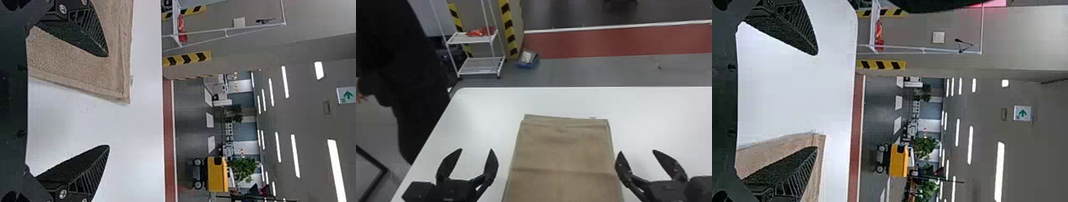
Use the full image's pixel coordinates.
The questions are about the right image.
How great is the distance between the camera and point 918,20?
6.982 ft

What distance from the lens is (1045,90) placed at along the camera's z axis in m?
2.488

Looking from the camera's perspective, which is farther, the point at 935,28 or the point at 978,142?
the point at 978,142

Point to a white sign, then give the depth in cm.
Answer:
[1022, 108], 272.5 cm

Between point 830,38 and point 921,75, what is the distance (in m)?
2.338

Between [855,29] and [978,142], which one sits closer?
[855,29]

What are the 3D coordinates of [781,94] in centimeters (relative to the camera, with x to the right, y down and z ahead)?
(-18.2, -0.9, 30.4)

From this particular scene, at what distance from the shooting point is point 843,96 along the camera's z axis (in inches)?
21.19

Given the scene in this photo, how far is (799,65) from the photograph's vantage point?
0.343 m

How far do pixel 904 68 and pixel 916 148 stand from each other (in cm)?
751.7

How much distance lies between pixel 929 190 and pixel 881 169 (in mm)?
8201

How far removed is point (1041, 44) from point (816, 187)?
2.385 m

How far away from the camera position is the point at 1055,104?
7.508 feet

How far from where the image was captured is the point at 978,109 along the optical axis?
217.45 inches

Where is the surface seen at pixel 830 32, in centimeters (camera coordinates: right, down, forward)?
(-14.6, -16.5, 44.0)

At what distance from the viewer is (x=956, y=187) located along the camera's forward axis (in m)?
7.938

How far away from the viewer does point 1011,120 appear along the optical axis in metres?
3.381

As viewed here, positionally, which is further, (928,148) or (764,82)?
(928,148)
